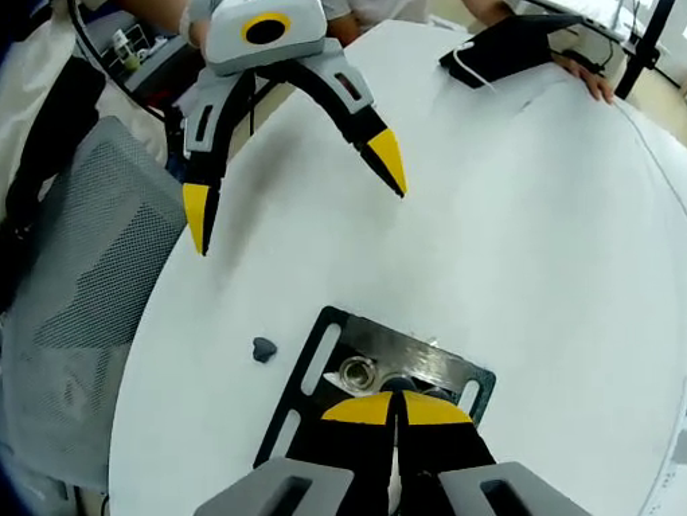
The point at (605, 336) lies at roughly 16.0 cm from the camera.
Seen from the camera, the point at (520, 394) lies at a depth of 16.3 cm.
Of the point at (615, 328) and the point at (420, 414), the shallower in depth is the point at (420, 414).
